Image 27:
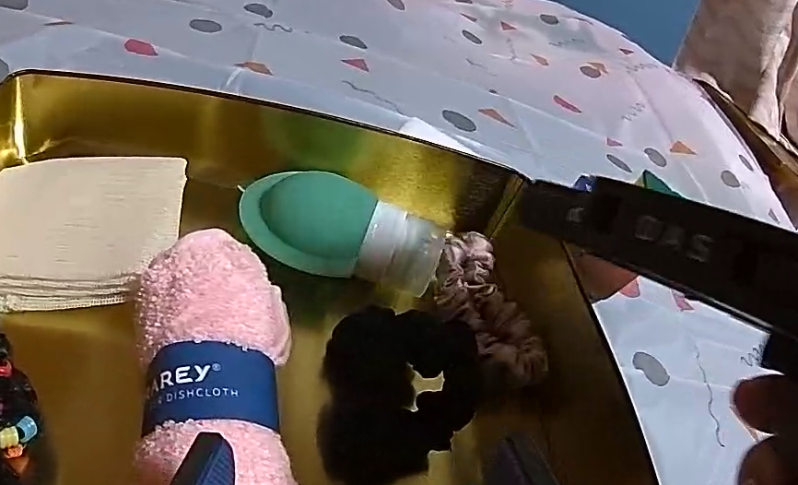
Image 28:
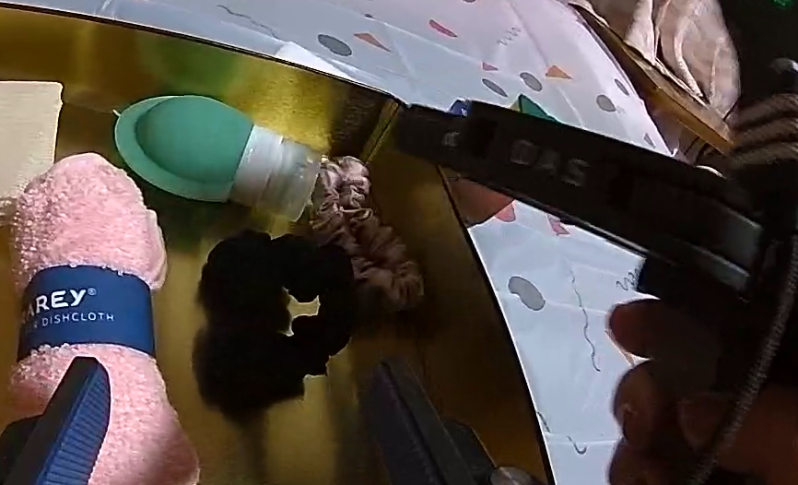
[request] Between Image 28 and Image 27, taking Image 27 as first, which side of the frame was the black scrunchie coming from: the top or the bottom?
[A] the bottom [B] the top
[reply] A
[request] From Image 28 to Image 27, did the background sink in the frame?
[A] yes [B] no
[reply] A
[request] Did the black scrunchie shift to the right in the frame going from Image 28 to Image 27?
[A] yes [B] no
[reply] A
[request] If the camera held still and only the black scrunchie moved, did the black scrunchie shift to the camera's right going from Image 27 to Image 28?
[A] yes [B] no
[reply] B
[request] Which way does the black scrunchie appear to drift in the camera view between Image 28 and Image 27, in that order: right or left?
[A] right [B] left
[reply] A
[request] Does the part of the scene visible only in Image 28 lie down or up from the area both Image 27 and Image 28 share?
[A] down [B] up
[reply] A
